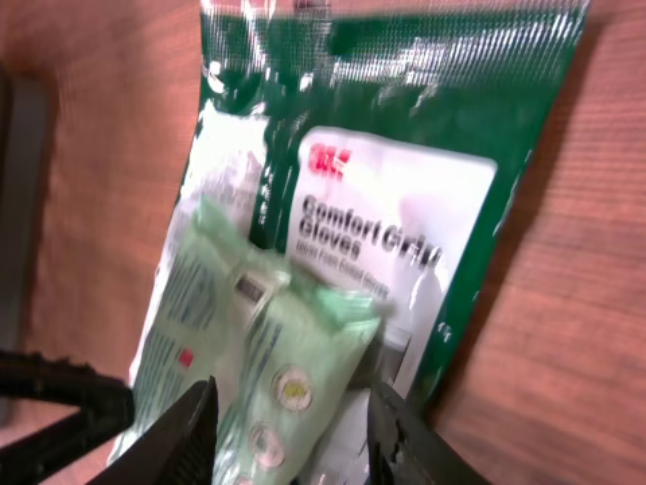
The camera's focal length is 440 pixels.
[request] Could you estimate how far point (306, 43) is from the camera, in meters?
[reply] 0.147 m
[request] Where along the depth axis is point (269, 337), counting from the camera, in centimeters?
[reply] 12.6 cm
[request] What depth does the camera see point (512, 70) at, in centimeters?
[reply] 10.8 cm
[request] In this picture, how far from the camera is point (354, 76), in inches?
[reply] 5.3 in
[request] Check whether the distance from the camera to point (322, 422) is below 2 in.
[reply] no
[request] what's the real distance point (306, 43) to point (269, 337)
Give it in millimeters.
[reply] 97 mm
